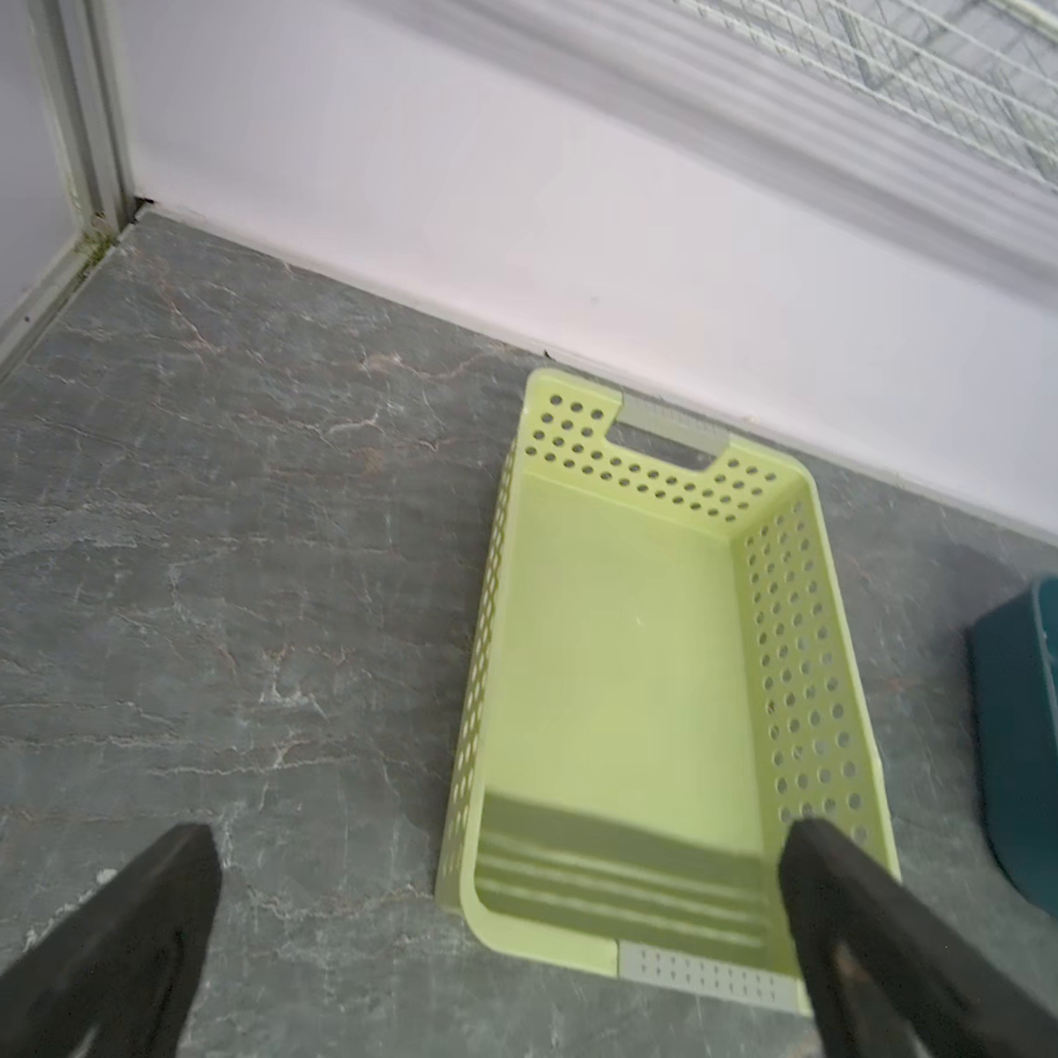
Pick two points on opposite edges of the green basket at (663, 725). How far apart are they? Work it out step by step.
True size ≈ 30.0 cm
Edges: (646, 980), (738, 438)
Size in pixels = √((738 - 646)² + (980 - 438)²) = 550 px
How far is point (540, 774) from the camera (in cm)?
33.4
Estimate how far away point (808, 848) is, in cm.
8.2
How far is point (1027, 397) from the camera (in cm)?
53.9
